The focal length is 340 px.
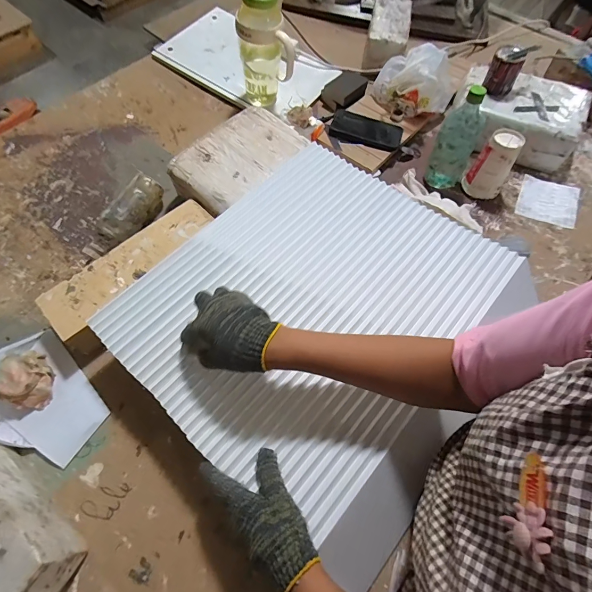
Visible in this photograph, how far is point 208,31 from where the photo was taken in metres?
1.027

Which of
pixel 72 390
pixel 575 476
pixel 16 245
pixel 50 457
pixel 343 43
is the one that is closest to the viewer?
pixel 575 476

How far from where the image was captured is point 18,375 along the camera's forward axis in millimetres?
550

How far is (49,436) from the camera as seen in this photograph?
551mm

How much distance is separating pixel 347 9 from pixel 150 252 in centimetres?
100.3

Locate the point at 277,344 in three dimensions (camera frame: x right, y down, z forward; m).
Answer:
(-0.022, 0.058, 0.404)

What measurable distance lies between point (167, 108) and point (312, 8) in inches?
24.00

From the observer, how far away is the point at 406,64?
32.75 inches

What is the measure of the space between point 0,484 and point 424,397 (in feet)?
1.869

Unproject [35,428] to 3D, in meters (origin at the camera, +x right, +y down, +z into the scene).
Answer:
(-0.429, 0.220, 0.558)

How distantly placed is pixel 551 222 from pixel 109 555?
1003mm

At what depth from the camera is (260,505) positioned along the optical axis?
1.252 ft

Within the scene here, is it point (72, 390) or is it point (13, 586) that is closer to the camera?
point (13, 586)

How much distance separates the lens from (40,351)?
0.616m

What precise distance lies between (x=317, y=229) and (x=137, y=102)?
2.125 feet

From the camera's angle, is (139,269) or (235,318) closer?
(235,318)

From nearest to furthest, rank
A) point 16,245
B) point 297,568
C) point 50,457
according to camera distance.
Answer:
point 297,568 < point 50,457 < point 16,245

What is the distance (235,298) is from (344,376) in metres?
0.173

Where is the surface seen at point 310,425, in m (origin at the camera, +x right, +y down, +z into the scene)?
(0.019, 0.176, 0.457)

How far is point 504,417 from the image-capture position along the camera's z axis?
257 mm

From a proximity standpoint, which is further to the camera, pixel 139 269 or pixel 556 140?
pixel 556 140

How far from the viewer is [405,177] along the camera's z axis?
79.0 centimetres

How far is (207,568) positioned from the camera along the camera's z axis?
1.525 feet
